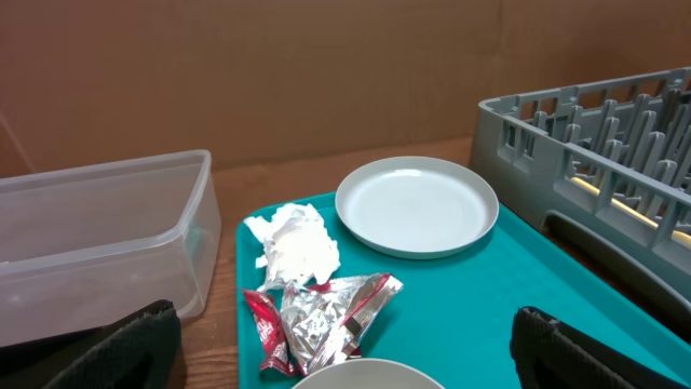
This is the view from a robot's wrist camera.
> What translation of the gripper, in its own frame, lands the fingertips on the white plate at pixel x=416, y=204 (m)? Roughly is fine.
right: 0.09 m, down: 0.13 m, forward: 0.33 m
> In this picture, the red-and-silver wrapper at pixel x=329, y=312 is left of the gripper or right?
left
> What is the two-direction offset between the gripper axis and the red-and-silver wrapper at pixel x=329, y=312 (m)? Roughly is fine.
left: 0.01 m, down: 0.13 m
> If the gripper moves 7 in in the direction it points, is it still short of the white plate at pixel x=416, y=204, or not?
yes
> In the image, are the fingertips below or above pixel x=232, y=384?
above
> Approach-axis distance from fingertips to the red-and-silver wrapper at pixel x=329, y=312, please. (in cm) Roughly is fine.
about 13 cm
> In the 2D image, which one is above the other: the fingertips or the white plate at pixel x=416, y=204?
the white plate at pixel x=416, y=204
